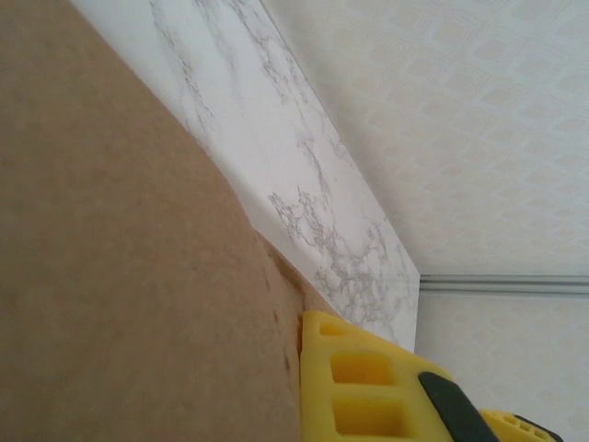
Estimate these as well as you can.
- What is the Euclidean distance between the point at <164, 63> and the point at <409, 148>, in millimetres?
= 372
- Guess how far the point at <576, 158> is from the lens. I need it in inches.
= 18.0
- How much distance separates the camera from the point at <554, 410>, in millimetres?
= 631
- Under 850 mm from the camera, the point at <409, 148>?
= yep
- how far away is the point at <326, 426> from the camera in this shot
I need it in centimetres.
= 5.1
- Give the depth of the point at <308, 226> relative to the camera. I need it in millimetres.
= 411
